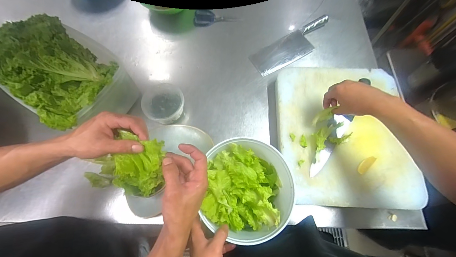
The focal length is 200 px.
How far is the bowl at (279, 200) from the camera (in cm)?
45.9
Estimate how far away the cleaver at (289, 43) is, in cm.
68.4
